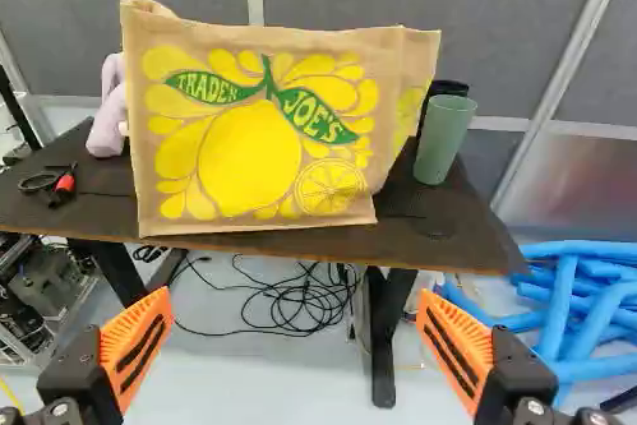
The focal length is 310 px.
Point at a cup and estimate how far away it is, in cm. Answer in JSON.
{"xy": [443, 139], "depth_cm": 63.2}
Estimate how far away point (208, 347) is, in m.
1.054
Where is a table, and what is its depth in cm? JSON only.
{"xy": [449, 250], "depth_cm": 53.3}
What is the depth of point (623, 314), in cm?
101.1
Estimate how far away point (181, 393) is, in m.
0.941
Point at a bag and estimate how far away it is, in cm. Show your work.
Pixel: (259, 160)
Edge pixels: (259, 230), (280, 27)
Size in pixels = √((280 − 259)² + (230 − 27)²) = 204 px
Actual size ≈ 31.3 cm
Distance from the camera = focal length × actual size ÷ size in pixels = 310 × 31.3 ÷ 204 = 47.6 cm
